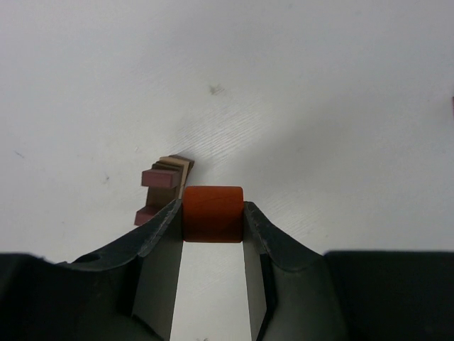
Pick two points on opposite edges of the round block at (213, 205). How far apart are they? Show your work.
Real span ≈ 2.8 cm
Opposite edges: (213, 186), (213, 241)
Span in the image = 241 − 186 = 55 px
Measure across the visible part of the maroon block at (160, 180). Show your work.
Real span ≈ 1.7 cm
Opposite edges: (160, 187), (161, 170)
Span in the image = √((161 − 160)² + (187 − 170)²) = 17 px
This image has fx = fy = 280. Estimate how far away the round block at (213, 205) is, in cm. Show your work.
Depth = focal length × real span ÷ span in the image = 280 × 2.8 ÷ 55 = 14.3 cm
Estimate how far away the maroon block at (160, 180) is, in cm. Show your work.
Depth = focal length × real span ÷ span in the image = 280 × 1.7 ÷ 17 = 28.0 cm
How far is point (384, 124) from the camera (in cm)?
35.4
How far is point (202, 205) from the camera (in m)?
0.14
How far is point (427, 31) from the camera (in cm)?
33.8
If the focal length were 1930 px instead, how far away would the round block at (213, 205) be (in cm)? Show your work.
Depth = focal length × real span ÷ span in the image = 1930 × 2.8 ÷ 55 = 98.3 cm
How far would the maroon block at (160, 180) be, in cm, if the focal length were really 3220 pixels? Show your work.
Depth = focal length × real span ÷ span in the image = 3220 × 1.7 ÷ 17 = 322.0 cm
